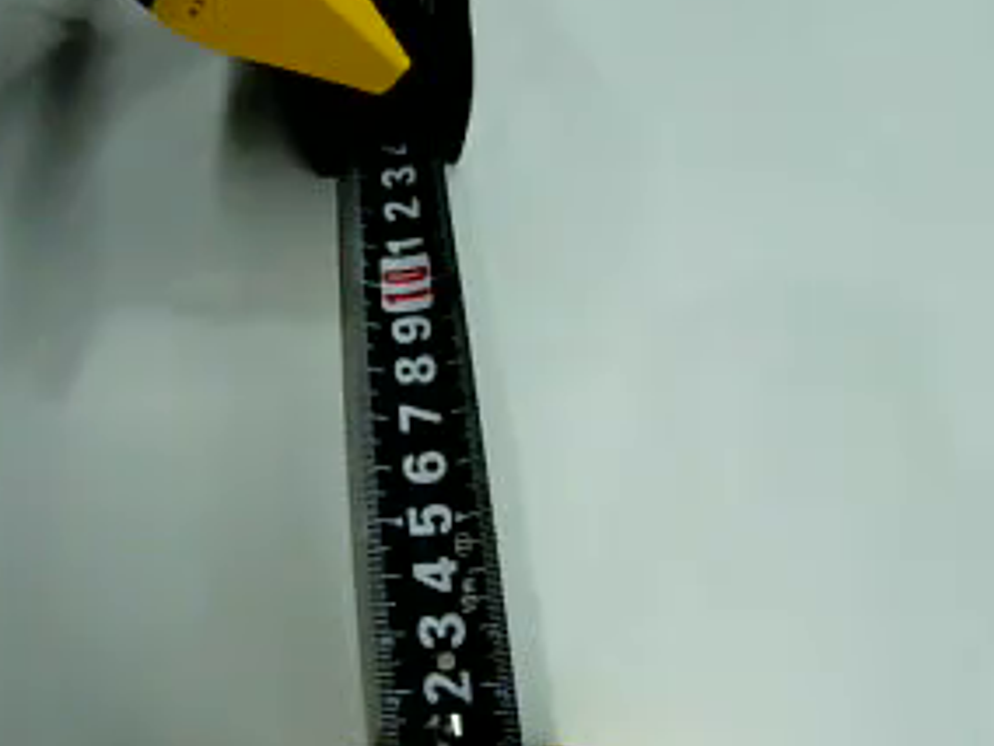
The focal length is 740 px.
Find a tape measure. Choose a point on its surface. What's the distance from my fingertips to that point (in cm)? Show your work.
Where the fingertips would meet: at (484, 722), depth ~ 12.5 cm
Tape measure: at (432, 597), depth ~ 11.7 cm
Ahead = object depth - fingertip depth = 11.7 - 12.5 = -0.8 cm
Right of the fingertips ~ -0.9 cm
Down from the fingertips ~ -2.7 cm
Straight-line distance = sqrt(ahead**2 + right**2 + down**2) = sqrt((-0.8)**2 + (-0.9)**2 + (-2.7)**2) = 3.0 cm
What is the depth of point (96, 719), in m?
0.128
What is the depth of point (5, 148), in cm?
20.0
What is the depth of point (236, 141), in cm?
18.6
